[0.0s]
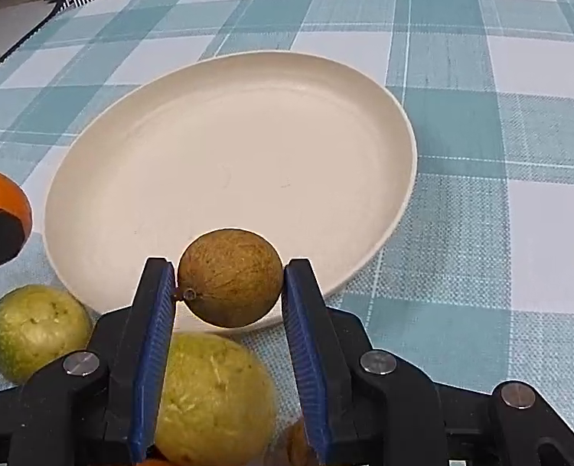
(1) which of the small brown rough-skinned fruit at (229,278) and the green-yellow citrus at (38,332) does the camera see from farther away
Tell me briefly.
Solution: The green-yellow citrus, by depth.
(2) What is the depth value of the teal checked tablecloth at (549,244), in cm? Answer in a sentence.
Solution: The teal checked tablecloth at (549,244) sits about 20.3 cm away.
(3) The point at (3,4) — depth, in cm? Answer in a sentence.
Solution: It's 228.2 cm away.
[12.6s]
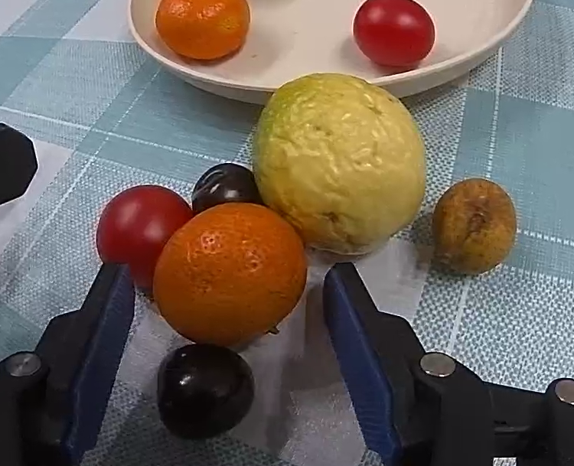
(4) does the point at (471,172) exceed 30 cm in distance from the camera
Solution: no
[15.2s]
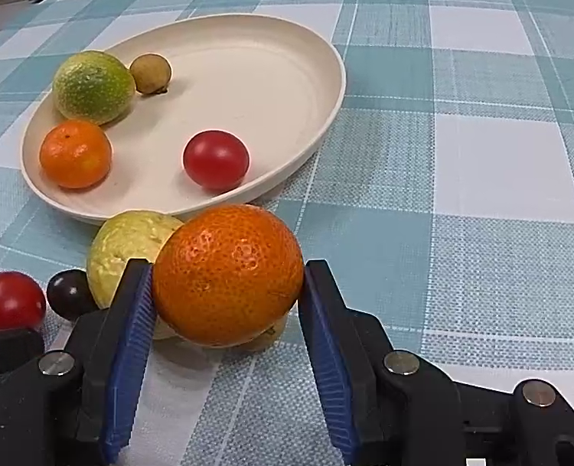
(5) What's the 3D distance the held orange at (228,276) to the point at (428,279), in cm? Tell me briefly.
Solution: Estimated: 11.2 cm.
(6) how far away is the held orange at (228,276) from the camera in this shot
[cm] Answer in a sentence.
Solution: I'd estimate 11.0 cm.
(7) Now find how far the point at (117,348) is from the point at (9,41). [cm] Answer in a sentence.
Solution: I'd say 52.4 cm.
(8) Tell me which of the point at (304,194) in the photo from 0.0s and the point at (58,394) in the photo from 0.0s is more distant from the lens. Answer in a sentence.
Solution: It would be the point at (304,194) in the photo from 0.0s.
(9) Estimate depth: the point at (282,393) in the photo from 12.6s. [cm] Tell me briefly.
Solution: 12.8 cm or so.
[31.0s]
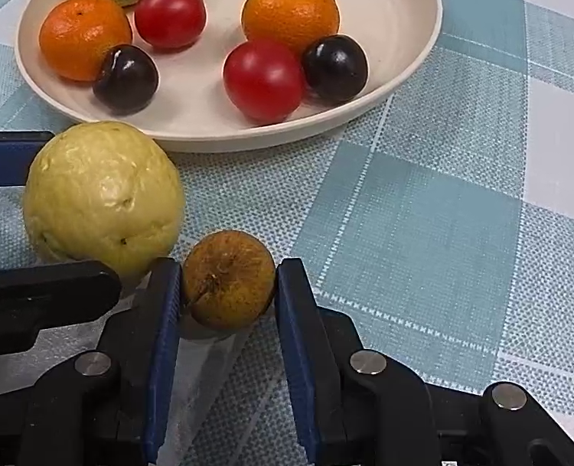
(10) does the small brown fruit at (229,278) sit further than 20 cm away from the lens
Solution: no
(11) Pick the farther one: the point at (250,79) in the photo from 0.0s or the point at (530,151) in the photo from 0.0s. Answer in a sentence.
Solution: It would be the point at (250,79) in the photo from 0.0s.
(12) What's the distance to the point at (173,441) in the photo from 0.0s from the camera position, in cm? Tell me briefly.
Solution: Approximately 13.9 cm.
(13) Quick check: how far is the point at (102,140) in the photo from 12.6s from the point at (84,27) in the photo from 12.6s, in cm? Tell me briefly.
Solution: Around 11.3 cm.
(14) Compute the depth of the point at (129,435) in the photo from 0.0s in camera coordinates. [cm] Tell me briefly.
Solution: About 6.8 cm.
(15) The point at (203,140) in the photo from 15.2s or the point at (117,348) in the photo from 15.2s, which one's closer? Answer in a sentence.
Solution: That's the point at (117,348) in the photo from 15.2s.
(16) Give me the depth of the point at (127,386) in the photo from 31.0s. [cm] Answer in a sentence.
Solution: The point at (127,386) in the photo from 31.0s sits about 7.7 cm away.
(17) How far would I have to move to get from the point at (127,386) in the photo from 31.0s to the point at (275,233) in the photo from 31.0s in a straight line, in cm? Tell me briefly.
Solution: Close to 8.9 cm.
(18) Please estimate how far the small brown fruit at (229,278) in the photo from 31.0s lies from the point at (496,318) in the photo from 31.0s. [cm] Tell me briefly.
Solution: Roughly 8.8 cm in a straight line.
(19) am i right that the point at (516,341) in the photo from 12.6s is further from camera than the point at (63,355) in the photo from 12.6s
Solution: yes
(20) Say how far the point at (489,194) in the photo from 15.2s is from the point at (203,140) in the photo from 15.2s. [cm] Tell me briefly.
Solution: Roughly 14.4 cm in a straight line.
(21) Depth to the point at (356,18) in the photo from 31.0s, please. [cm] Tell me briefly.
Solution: 21.0 cm, roughly.
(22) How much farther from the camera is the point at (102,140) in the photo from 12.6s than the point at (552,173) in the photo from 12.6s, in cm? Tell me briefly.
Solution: 4.4 cm, approximately.
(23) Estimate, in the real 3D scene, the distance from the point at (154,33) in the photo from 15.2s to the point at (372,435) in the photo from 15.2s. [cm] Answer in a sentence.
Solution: They're about 33.3 cm apart.
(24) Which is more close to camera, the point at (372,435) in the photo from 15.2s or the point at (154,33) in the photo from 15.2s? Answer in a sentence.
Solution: The point at (372,435) in the photo from 15.2s is nearer.
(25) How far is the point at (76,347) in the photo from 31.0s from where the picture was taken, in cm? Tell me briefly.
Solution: Maybe 13.4 cm.
